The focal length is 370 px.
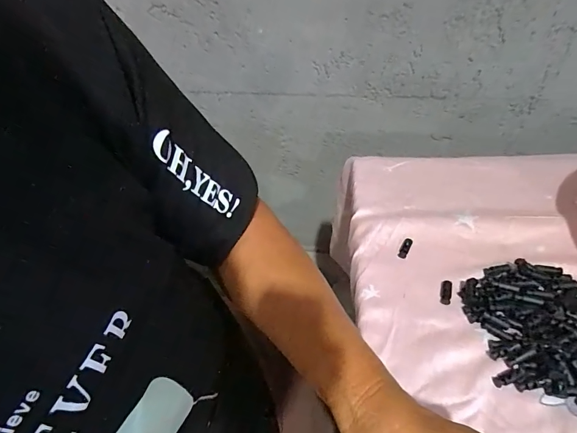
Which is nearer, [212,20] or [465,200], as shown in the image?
[465,200]

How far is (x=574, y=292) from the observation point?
35.9 cm

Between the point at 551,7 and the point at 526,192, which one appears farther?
the point at 551,7

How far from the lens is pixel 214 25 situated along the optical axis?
0.700 metres

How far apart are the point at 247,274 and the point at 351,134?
0.598 m

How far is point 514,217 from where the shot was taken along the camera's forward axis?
1.445 feet

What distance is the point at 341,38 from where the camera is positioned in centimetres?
69.0

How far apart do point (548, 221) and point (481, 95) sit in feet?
1.287

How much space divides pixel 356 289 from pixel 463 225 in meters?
0.153

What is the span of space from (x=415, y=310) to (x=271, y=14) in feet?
1.851

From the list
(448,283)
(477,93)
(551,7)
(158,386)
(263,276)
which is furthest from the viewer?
(477,93)

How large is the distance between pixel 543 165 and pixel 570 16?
0.301m

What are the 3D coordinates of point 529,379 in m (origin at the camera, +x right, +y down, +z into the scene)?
(0.200, 0.135, 0.308)

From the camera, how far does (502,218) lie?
442 mm

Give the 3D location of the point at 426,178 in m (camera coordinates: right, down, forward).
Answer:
(0.182, -0.050, 0.500)

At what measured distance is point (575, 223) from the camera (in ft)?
1.427

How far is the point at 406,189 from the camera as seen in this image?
487 millimetres

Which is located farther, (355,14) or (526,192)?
(355,14)

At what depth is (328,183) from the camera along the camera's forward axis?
0.929 meters

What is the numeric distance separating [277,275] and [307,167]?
0.637m

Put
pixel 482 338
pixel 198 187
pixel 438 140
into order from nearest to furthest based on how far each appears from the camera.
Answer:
pixel 198 187 → pixel 482 338 → pixel 438 140

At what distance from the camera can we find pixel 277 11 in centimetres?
66.9

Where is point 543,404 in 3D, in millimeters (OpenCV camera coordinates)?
(207, 153, 301)
